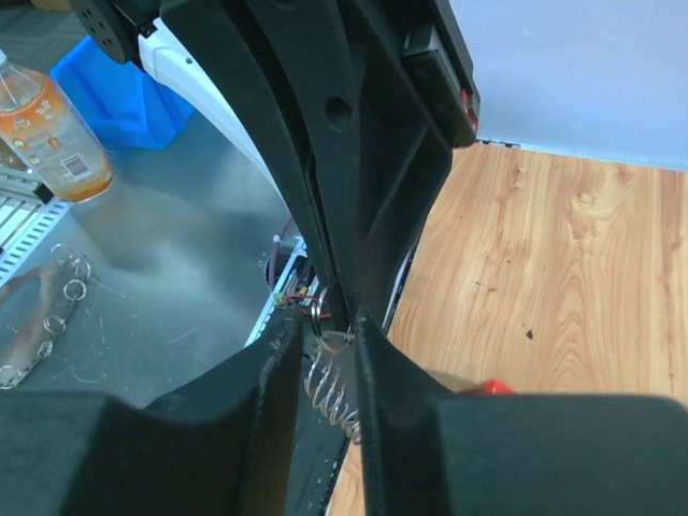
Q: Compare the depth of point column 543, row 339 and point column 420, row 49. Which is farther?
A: point column 543, row 339
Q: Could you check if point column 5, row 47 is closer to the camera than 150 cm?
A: no
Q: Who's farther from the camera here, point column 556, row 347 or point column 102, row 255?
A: point column 102, row 255
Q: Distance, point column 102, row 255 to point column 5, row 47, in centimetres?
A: 311.1 cm
